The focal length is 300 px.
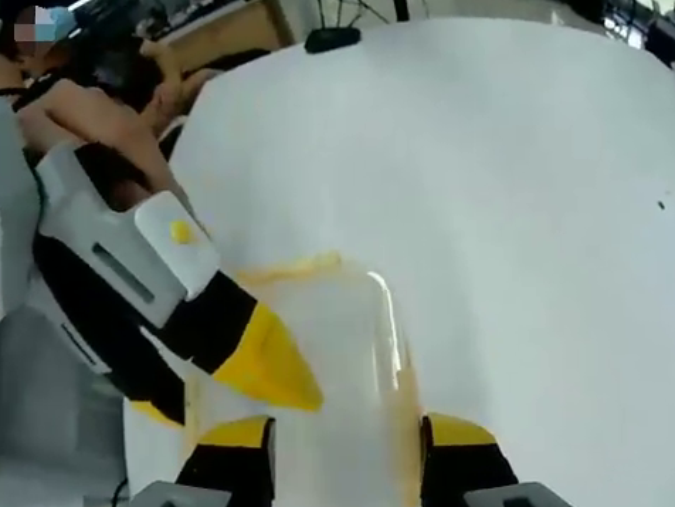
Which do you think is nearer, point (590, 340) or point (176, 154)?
point (590, 340)

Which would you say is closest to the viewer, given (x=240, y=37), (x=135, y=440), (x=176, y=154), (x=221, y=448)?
(x=221, y=448)

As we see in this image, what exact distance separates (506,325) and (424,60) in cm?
37.9

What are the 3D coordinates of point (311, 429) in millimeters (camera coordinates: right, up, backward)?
(-19, -121, -181)

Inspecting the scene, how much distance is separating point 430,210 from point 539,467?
216mm

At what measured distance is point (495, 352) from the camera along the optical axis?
0.574ft

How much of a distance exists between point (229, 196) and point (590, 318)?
0.358 metres

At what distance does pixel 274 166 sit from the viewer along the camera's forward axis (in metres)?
0.311

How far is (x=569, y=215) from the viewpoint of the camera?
0.204m

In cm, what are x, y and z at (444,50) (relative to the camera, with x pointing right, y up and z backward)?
(16.3, 32.1, -36.9)

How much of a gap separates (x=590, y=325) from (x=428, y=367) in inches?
5.21

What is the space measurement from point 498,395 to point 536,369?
1.31 inches

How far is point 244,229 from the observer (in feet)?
0.919

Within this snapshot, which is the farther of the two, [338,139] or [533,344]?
[338,139]

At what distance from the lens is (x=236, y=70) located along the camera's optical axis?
0.507 metres

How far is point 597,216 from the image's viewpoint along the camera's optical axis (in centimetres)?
19.5

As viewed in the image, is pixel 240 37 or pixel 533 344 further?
pixel 240 37

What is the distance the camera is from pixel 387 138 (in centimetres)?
29.1

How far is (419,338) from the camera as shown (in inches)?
7.63

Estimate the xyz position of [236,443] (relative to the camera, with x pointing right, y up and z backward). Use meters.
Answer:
(-0.032, -0.059, -0.076)

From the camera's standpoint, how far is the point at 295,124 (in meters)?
0.342

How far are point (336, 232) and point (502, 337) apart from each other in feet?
0.505

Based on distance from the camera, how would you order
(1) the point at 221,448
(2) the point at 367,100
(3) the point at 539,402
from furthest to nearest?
(2) the point at 367,100, (3) the point at 539,402, (1) the point at 221,448
